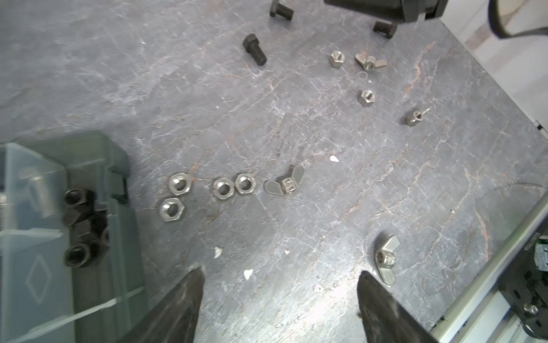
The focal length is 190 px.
gap fingertips the wing nut at (284, 185) ... 15.0 cm.
